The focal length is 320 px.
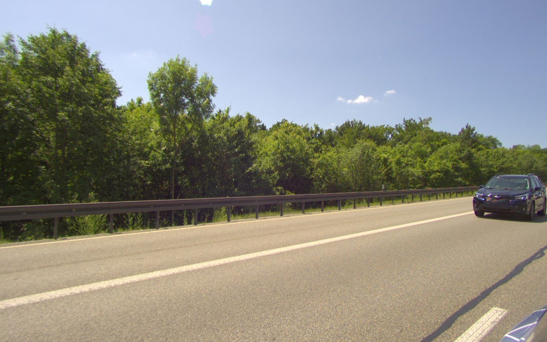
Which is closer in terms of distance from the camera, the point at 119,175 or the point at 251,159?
the point at 119,175

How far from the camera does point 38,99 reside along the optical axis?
13.1 metres

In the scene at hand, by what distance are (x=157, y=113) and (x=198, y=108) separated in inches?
93.5

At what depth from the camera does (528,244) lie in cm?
747

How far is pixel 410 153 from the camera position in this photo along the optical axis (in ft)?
147

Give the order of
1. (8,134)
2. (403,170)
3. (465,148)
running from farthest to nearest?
1. (465,148)
2. (403,170)
3. (8,134)

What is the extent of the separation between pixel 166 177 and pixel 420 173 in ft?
97.3

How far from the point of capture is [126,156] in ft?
54.4

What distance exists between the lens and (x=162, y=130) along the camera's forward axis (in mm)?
16545

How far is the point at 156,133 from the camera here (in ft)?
54.1

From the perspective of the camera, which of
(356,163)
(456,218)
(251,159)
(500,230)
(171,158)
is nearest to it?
(500,230)

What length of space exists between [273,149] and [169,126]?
6.49 m

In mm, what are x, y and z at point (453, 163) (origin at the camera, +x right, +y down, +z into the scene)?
(20436, -819, 37847)

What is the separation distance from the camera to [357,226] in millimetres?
9778

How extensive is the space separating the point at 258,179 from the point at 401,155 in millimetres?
31042

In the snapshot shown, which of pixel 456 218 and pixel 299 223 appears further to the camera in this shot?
pixel 456 218

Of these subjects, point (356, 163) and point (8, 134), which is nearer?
point (8, 134)

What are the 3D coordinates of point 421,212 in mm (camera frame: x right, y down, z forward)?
(6383, 1719, 14255)

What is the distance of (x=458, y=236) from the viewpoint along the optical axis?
8488 mm

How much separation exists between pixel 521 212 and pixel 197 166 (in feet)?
53.7

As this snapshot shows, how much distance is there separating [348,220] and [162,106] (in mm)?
11361

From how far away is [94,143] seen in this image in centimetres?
1292

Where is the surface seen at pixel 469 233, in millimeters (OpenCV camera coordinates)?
(5295, 1640, 8961)
